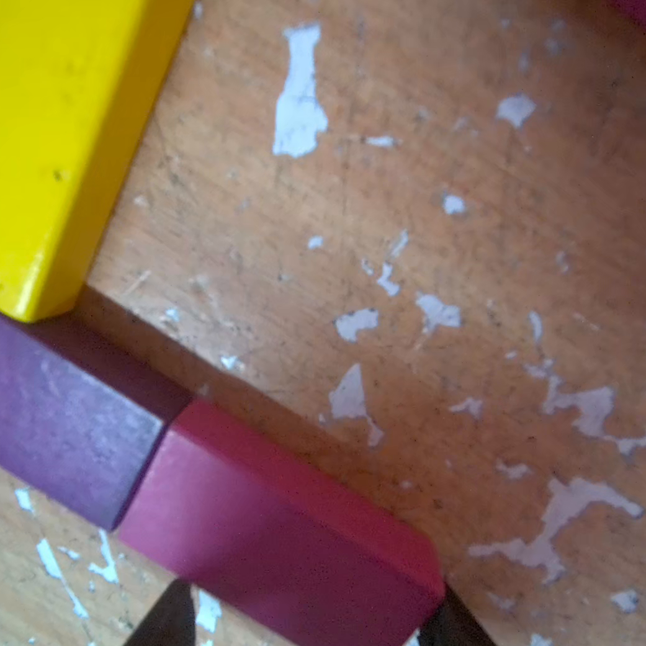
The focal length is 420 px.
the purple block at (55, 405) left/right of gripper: Left
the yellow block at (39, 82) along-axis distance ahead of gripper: 16 mm
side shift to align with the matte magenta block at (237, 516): 14 mm to the left
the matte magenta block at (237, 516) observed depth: 81 mm
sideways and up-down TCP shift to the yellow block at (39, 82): 44 mm to the left / 96 mm up
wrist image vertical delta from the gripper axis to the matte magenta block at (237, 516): 27 mm up
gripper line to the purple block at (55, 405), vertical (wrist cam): 46 mm up
